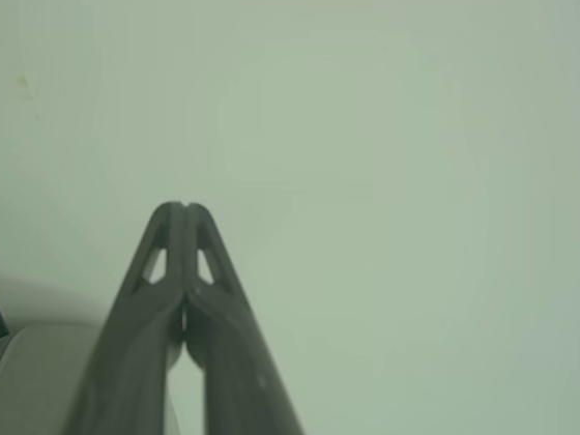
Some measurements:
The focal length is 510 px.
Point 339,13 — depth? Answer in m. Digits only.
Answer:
0.546
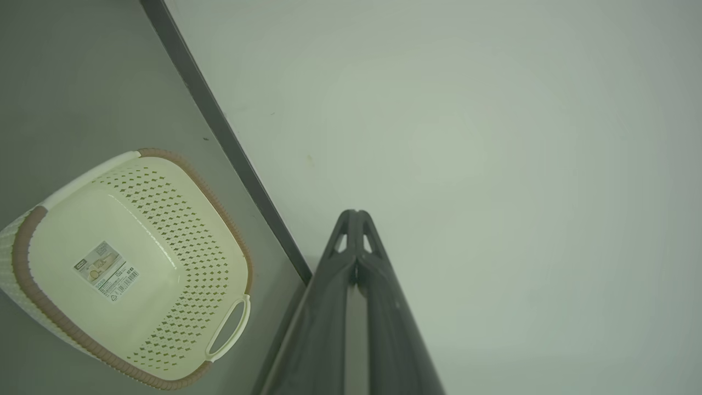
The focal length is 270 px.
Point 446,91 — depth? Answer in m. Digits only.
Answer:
0.512
